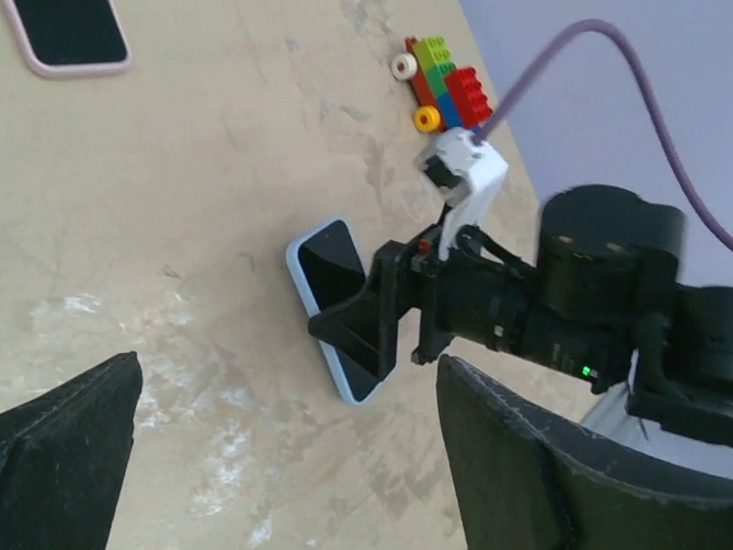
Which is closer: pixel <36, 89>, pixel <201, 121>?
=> pixel <36, 89>
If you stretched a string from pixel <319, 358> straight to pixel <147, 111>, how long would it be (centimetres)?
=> Looks like 24.5 centimeters.
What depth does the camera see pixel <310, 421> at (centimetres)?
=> Roughly 44.9 centimeters.
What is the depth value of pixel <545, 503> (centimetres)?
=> The camera is 8.2 centimeters from pixel <545, 503>.
